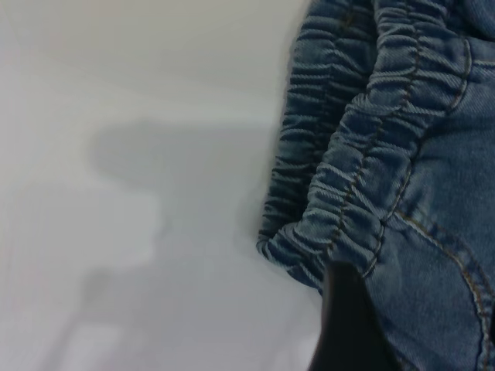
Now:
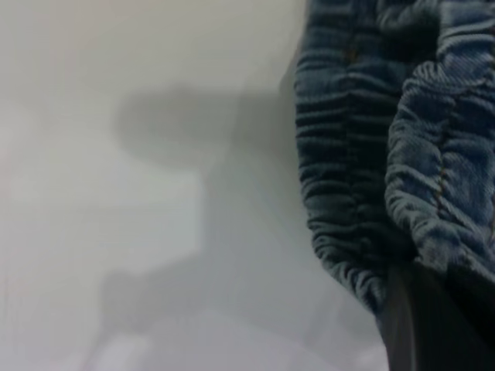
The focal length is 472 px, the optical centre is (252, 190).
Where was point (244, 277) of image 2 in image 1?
[215, 261]
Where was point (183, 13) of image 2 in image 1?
[183, 38]
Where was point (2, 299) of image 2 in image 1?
[4, 264]
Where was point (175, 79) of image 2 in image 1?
[171, 91]
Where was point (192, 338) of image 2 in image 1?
[166, 310]
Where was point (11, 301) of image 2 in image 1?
[12, 266]
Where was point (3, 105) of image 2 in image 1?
[24, 98]
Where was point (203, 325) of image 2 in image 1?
[177, 299]
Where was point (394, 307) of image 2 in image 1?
on the gripper
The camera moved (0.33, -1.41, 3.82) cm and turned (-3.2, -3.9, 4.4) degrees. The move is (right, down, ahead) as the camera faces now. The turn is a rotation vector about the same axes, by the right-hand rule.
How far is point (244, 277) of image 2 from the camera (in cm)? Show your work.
Same point in image 1: (215, 261)
Lens distortion: small
Corrected for the turn = (215, 261) rotated by (3.2, 3.9, -4.4) degrees = (252, 235)
Shift in y = 235 - 277 = -42 px
Pixels from centre = 235 - 190 = 45 px
Depth = (focal length * move down - pixels from centre * move ahead) / shift = (472 * (-1.41) - 45 * 3.82) / (-42) = (-665.52 - 171.9) / (-42) = -837.42 / (-42) = 19.9 cm
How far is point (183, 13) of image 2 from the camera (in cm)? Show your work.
Same point in image 1: (183, 38)
Lens distortion: small
Corrected for the turn = (183, 38) rotated by (3.2, 3.9, -4.4) degrees = (202, 14)
Shift in x = 202 - 183 = 19 px
Pixels from centre = 202 - 252 = -50 px
Depth = (focal length * move right - pixels from centre * move ahead) / shift = (472 * 0.33 - (-50) * 3.82) / 19 = (155.76 - (-191)) / 19 = 346.76 / 19 = 18.3 cm
